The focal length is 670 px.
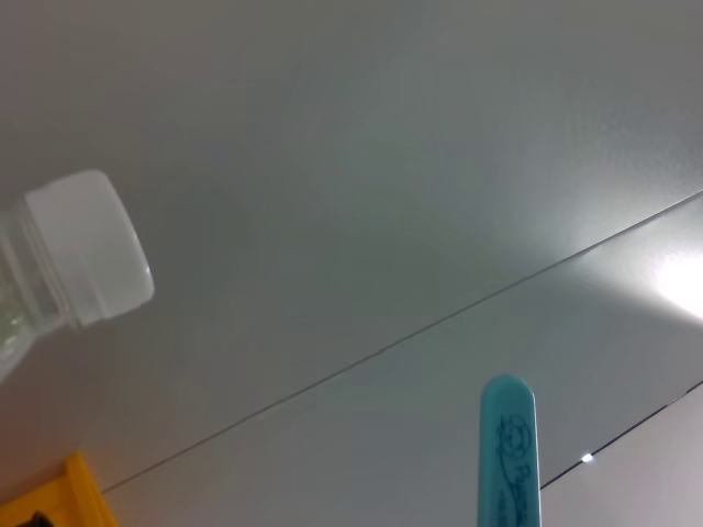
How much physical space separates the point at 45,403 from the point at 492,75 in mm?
395

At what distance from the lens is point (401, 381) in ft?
2.107

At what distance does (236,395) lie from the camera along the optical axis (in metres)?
0.535

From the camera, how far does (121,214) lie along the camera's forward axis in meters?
0.145

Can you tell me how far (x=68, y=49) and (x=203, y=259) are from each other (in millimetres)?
157

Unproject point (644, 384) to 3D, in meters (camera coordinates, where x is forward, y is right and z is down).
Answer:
(0.952, 0.423, 0.168)

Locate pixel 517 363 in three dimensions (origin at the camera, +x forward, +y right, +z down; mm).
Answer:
(740, 192, 108)

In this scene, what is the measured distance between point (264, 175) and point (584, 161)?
33.3 centimetres

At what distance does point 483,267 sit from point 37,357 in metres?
0.382

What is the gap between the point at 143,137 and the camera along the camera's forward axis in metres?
0.388

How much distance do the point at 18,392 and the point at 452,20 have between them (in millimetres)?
380

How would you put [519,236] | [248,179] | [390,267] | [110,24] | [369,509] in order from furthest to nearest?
[369,509]
[519,236]
[390,267]
[248,179]
[110,24]

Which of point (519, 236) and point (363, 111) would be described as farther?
point (519, 236)

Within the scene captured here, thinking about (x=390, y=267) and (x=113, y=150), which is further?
(x=390, y=267)

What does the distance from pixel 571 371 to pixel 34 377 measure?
0.612 metres

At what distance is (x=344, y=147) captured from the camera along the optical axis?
1.533 ft

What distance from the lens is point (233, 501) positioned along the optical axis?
602mm

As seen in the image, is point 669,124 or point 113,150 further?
point 669,124

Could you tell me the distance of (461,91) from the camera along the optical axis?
1.648 feet

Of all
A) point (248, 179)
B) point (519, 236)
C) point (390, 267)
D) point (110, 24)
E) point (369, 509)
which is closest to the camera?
point (110, 24)

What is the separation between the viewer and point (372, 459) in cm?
68.5

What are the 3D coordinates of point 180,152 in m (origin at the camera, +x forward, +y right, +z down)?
(0.404, -0.098, -0.069)

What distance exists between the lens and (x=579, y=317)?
76.2 centimetres
